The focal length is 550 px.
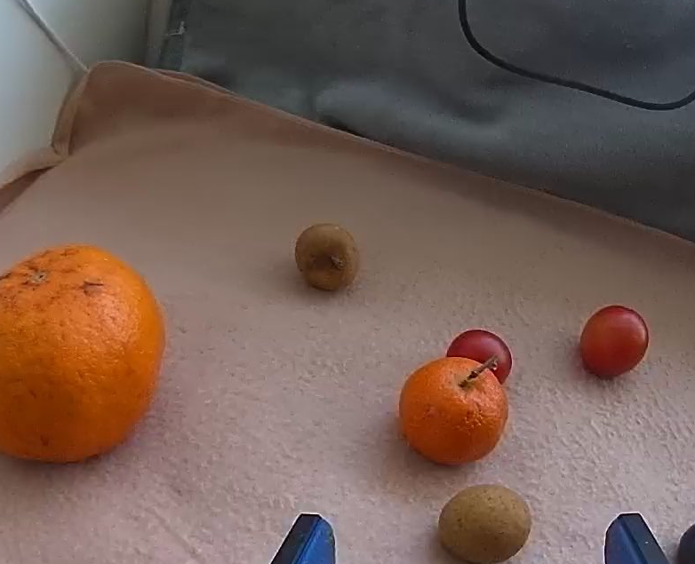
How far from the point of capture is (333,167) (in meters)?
0.324

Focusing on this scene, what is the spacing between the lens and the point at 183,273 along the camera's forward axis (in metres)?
0.232

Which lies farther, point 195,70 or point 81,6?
point 195,70

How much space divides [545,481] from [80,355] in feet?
0.515

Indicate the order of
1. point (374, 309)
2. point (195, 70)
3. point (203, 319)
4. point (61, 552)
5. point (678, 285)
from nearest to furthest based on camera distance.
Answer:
1. point (61, 552)
2. point (203, 319)
3. point (374, 309)
4. point (678, 285)
5. point (195, 70)

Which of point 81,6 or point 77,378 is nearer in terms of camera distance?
point 77,378

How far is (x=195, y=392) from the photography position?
0.604 ft

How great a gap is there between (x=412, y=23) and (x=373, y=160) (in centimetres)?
8.9

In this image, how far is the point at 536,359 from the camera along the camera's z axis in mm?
225

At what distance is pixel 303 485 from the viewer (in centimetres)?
16.1

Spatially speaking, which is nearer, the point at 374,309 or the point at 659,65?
the point at 374,309

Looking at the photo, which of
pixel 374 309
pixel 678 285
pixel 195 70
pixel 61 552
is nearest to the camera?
pixel 61 552

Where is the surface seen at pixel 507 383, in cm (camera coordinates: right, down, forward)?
(6.4, 4.1, 21.1)

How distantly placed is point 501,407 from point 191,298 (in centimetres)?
13.1

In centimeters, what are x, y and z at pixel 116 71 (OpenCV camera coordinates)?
(-14.5, -13.1, 29.7)

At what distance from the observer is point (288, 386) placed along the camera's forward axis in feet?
0.633

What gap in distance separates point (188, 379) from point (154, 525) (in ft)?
0.190

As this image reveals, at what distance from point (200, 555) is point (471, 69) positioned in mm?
283

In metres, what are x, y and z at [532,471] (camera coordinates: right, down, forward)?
(0.065, 0.067, 0.178)

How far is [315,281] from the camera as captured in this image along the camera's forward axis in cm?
23.3

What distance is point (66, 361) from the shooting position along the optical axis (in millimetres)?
132

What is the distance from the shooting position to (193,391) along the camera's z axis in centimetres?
18.4

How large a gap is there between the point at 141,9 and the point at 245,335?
267 mm
